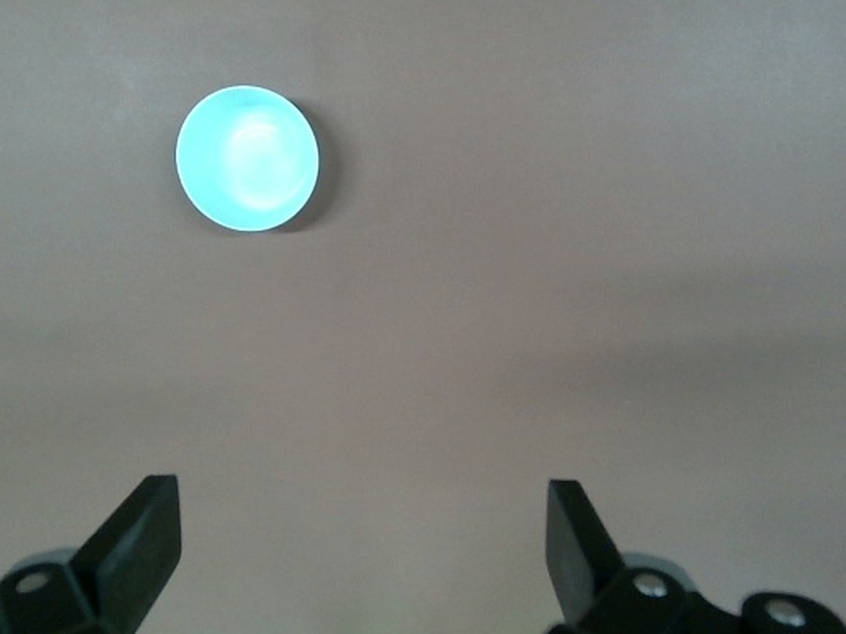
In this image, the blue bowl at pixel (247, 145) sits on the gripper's left.
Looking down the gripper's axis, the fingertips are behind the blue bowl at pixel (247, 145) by 41 cm.
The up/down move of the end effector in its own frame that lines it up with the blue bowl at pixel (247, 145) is 12 cm up.
